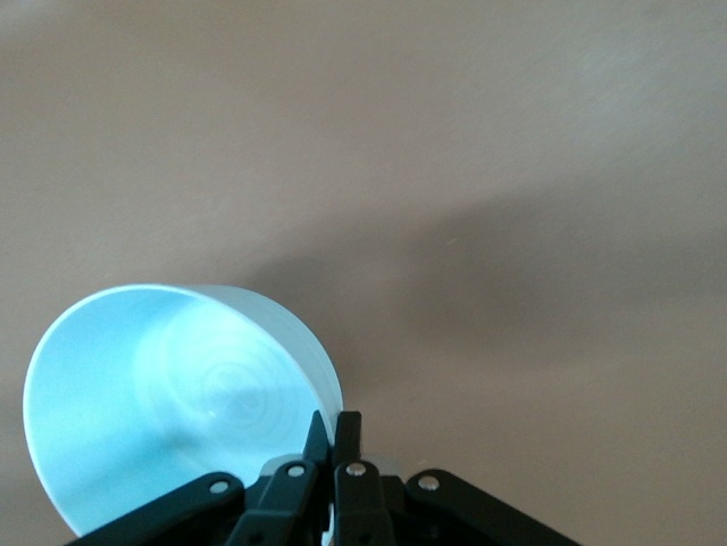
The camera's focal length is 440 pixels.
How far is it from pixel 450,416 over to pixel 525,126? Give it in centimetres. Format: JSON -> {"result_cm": 21.2}
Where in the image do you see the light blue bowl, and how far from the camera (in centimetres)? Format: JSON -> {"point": [170, 391], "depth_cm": 19.5}
